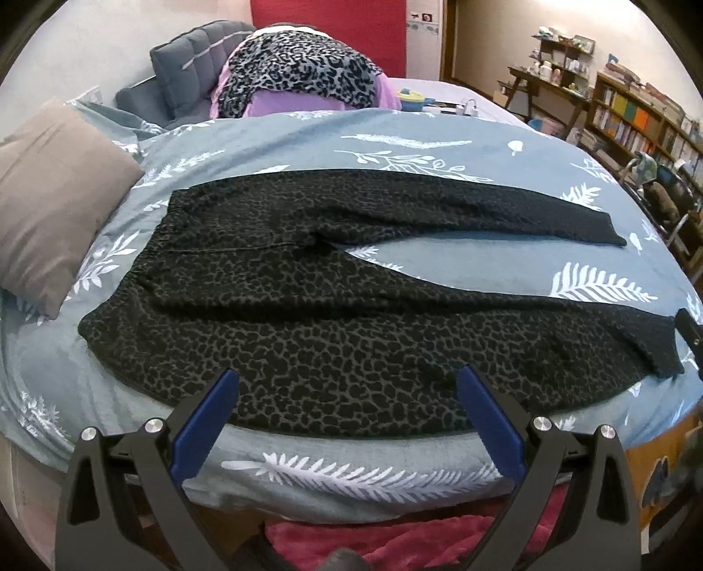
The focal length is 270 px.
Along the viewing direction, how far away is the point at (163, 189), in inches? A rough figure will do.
16 in
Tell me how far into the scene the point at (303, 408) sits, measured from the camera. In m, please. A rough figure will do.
0.20 m
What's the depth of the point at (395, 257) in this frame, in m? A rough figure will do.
0.32 m
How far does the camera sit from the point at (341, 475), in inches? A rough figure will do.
6 in
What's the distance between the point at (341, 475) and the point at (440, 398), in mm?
99 mm
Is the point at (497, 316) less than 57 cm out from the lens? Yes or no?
yes
